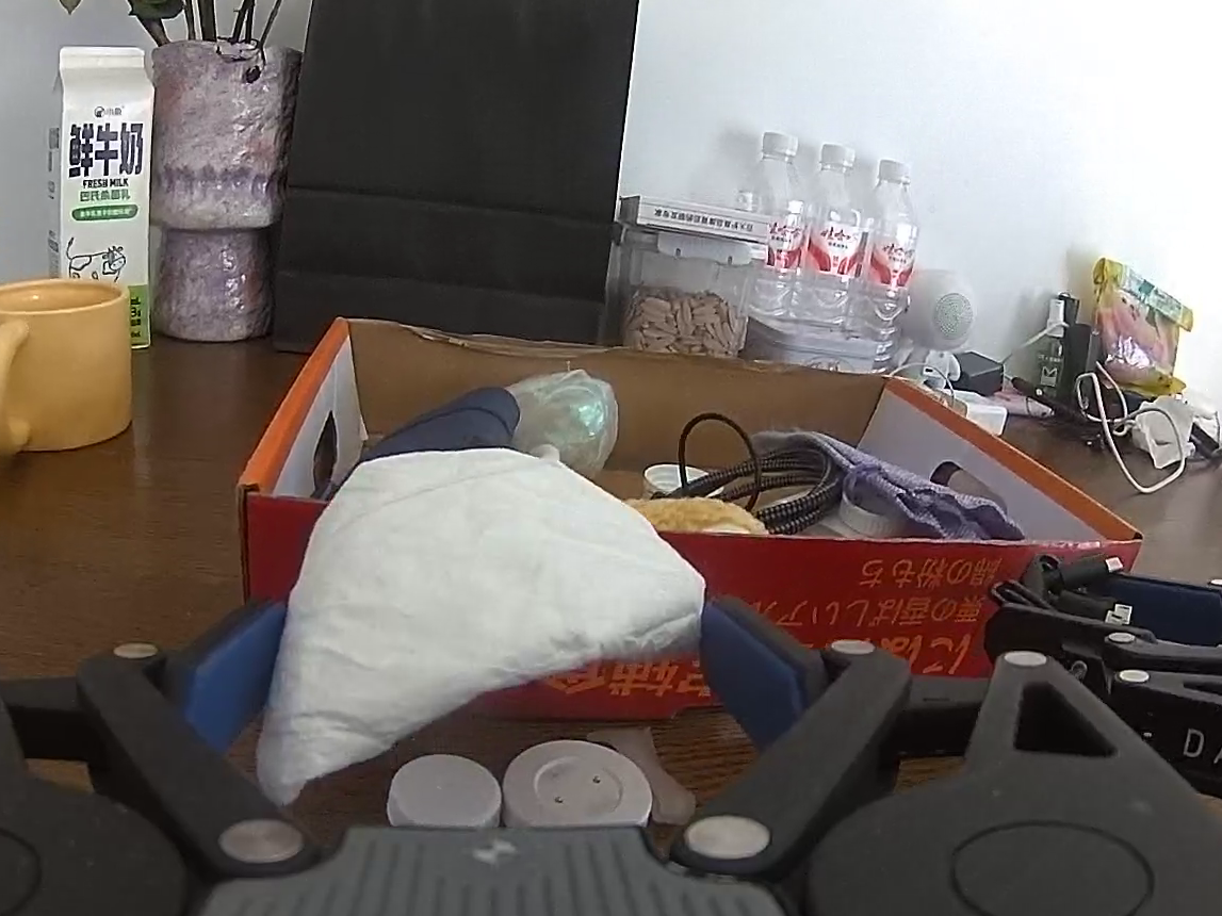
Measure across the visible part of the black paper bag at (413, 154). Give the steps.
Actual span ~ 25.2 cm
Opposite edges: (292, 140), (617, 178)
Span in pixels = sqrt((617 - 292)**2 + (178 - 140)**2) = 327 px
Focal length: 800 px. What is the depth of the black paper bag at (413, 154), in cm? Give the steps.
Distance = focal length * actual span / span in pixels = 800 * 25.2 / 327 = 61.7 cm
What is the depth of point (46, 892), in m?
0.046
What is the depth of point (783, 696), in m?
0.107
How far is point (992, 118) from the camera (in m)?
0.694
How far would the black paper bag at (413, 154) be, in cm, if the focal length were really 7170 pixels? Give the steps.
Distance = focal length * actual span / span in pixels = 7170 * 25.2 / 327 = 552.6 cm
